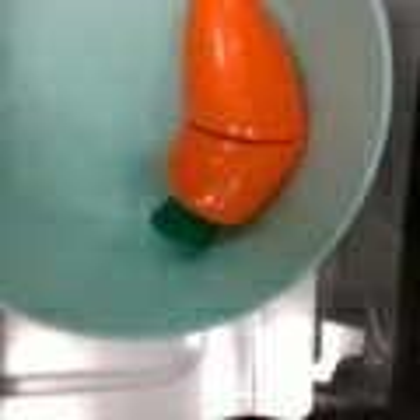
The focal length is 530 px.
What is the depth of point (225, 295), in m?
0.151
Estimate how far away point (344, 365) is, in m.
0.215
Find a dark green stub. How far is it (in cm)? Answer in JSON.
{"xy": [180, 225], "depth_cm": 15.7}
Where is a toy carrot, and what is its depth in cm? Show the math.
Position in the image: (243, 131)
Opposite edges: (187, 117), (301, 137)
Size in pixels = √((301 - 187)² + (137 - 117)²) = 116 px
True size ≈ 3.2 cm
Distance = focal length · true size / size in pixels = 530 · 3.2 / 116 = 14.6 cm
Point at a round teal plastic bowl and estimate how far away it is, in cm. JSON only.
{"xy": [92, 110], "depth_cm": 17.2}
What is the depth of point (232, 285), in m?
0.153
